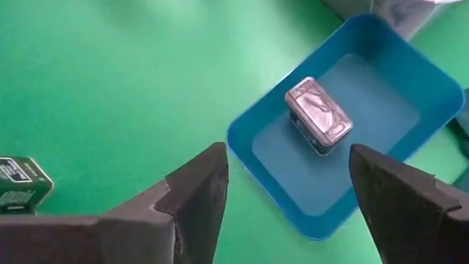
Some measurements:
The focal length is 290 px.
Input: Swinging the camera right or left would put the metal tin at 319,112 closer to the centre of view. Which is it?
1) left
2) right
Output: 2) right
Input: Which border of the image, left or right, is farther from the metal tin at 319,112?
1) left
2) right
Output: 1) left
